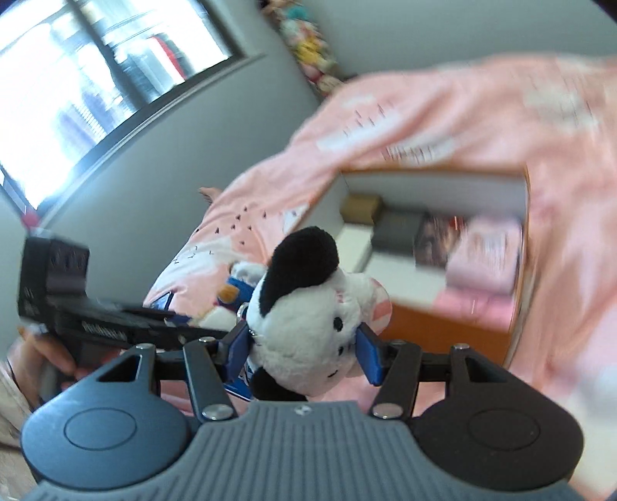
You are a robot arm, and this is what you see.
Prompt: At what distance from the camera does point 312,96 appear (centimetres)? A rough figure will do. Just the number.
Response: 196

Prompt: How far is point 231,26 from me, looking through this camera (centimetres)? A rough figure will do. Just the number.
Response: 149

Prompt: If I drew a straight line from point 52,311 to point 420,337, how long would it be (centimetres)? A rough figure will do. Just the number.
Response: 30

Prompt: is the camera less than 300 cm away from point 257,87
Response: Yes.

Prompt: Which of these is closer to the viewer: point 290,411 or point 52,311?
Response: point 290,411

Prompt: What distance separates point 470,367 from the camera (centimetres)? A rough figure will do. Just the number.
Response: 8

